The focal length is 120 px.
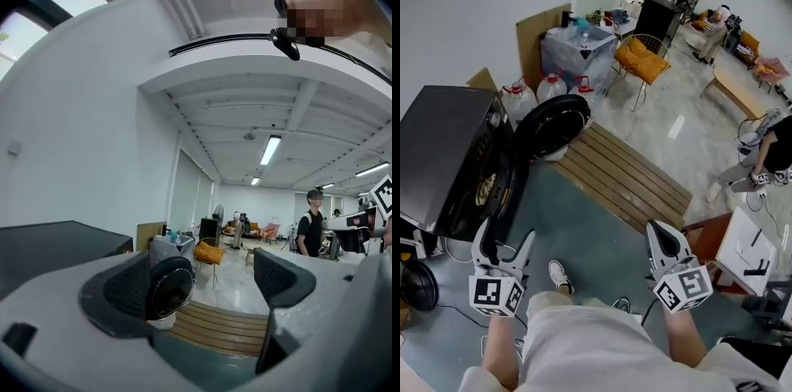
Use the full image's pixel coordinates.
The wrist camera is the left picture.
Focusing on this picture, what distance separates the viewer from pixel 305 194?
477.8cm

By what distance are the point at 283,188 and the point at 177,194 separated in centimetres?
543.2

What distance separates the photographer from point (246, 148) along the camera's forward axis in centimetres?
266.3

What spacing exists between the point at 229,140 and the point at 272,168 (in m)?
2.231

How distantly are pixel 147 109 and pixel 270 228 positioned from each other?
6114mm

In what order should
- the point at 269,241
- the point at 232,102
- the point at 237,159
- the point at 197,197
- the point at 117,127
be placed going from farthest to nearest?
1. the point at 269,241
2. the point at 197,197
3. the point at 237,159
4. the point at 232,102
5. the point at 117,127

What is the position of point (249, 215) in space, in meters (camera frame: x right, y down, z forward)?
(2.673, 0.984, 5.370)

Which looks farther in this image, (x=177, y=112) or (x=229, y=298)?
(x=177, y=112)

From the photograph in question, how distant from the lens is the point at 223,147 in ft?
9.390

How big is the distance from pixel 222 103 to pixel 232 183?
4548 millimetres

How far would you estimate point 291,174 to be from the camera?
3614 mm

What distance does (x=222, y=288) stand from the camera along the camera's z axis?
163.7 cm

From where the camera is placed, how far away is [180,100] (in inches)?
61.35

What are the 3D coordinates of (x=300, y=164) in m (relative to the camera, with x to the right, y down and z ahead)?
(3.197, -0.987, 2.715)

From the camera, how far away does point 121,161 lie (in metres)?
1.136

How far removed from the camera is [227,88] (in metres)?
1.204

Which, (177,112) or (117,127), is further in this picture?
(177,112)
